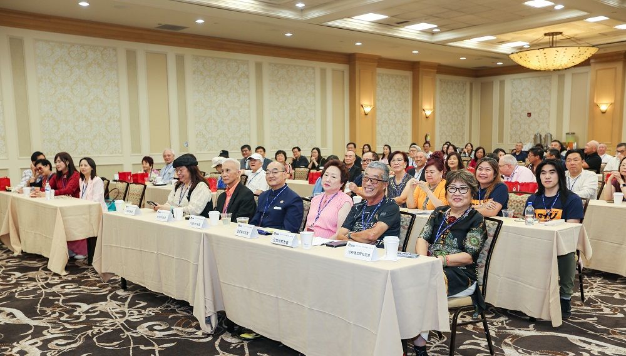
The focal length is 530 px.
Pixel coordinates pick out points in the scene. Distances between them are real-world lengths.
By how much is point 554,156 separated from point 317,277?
580cm

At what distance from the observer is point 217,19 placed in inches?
384

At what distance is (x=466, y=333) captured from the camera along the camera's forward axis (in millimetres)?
3729

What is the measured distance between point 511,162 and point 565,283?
217 centimetres

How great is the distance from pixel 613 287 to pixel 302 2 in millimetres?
6754

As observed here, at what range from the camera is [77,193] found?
6.52 metres

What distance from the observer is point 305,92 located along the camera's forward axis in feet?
43.9

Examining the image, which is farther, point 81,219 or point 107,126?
point 107,126

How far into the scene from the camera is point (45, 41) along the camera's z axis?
30.9 feet

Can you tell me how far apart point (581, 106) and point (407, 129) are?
522cm

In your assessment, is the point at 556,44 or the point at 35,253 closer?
the point at 35,253

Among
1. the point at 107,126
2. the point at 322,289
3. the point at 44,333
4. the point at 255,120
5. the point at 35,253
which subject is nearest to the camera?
the point at 322,289

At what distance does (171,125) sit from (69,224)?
569 centimetres

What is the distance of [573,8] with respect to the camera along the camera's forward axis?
9.27 m

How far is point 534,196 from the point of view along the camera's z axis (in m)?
4.45

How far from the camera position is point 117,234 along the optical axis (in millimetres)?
4758

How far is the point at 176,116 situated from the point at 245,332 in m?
8.15

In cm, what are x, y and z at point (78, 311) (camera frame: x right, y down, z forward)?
(-193, 110, 434)

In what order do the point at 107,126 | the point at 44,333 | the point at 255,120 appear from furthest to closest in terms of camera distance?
the point at 255,120 → the point at 107,126 → the point at 44,333

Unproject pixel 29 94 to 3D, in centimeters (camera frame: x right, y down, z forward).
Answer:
(-502, -147, 932)

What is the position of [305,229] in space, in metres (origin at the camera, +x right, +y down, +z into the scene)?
(-0.06, 0.41, 4.22)

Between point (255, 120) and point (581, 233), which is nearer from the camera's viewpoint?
point (581, 233)

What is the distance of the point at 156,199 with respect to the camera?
7.73 metres
